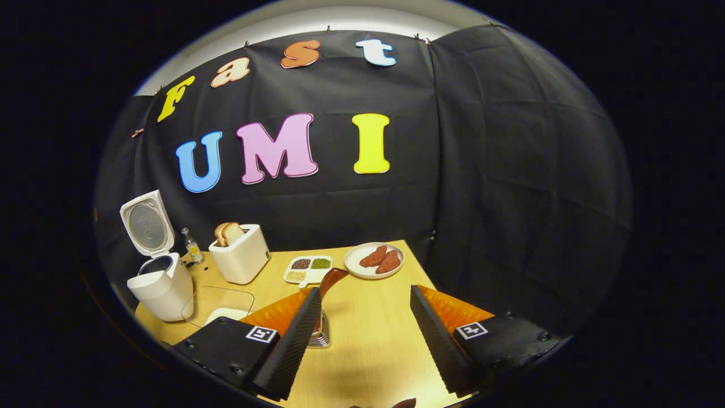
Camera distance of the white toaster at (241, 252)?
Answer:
46.8 cm.
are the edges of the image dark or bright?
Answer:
they're dark, with black surrounding the round fisheye view.
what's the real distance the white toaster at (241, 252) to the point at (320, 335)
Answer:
39.2 cm.
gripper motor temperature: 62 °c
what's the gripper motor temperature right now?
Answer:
62 °c
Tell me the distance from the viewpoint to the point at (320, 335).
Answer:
24.7 cm.
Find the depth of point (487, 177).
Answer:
61.5 cm.
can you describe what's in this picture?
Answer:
a fisheye view of a gripper over a wooden table with a toaster, a white appliance with its lid open, a plate of reddish-brown food and a sectioned tray, in front of a black curtain with colorful letters on it.
